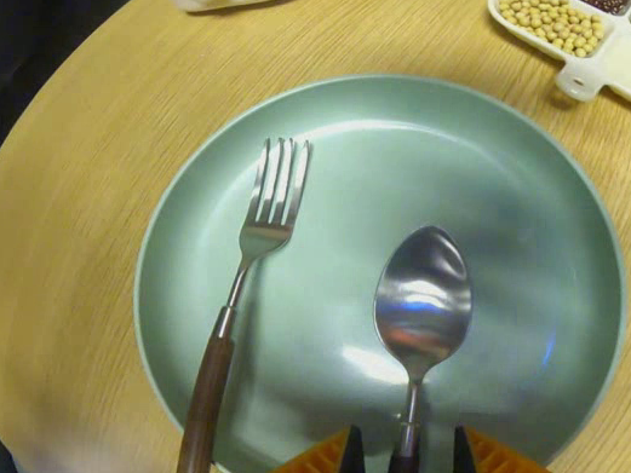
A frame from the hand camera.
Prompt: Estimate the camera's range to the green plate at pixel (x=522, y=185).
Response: About 6.2 inches.

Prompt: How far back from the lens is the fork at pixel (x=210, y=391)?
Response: About 5.7 inches.

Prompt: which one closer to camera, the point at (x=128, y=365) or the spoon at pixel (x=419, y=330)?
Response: The spoon at pixel (x=419, y=330).

